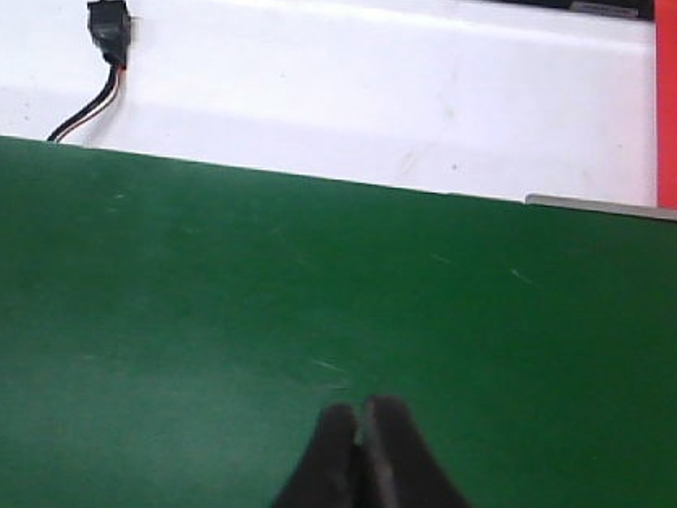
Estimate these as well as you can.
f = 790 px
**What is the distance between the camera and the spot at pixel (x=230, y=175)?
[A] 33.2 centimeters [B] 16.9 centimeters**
[A] 33.2 centimeters

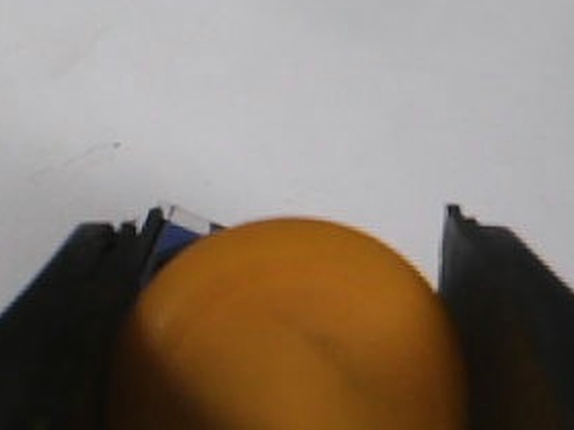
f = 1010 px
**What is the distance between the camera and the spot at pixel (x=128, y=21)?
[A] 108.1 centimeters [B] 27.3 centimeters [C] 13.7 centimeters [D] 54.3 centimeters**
[B] 27.3 centimeters

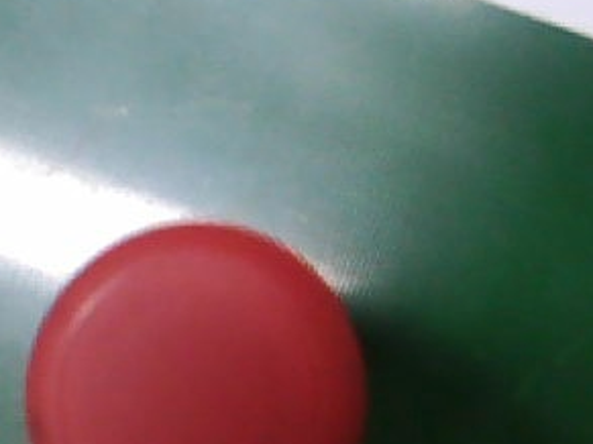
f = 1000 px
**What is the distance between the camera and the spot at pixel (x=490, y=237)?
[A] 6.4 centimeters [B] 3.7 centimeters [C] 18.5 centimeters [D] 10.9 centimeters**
[C] 18.5 centimeters

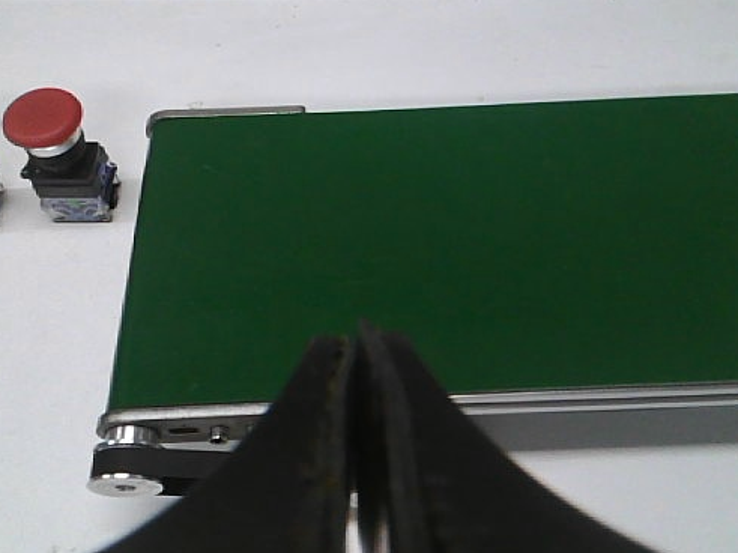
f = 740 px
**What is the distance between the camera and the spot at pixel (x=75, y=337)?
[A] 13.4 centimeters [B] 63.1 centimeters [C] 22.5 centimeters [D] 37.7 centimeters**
[D] 37.7 centimeters

